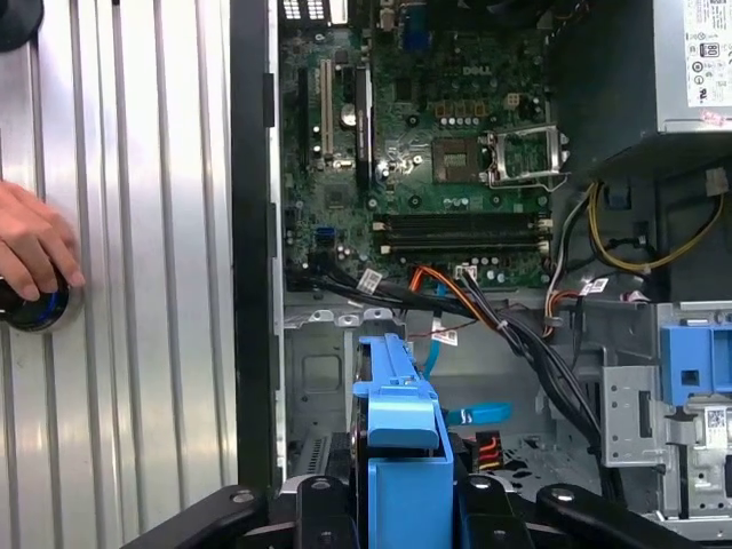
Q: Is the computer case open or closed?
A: The computer case is open, with its inside exposed.
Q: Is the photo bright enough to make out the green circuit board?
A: Yes, the lighting is bright enough to see the green circuit board clearly.
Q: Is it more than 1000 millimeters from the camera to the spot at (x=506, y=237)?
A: No.
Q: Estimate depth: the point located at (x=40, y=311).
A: The camera is 397 millimeters from the point located at (x=40, y=311).
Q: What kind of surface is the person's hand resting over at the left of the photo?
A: A ridged, silvery metal surface
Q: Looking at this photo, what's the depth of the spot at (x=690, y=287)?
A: 395 millimeters, roughly.
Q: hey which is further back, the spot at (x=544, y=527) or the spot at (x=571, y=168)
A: Looks like the spot at (x=571, y=168).
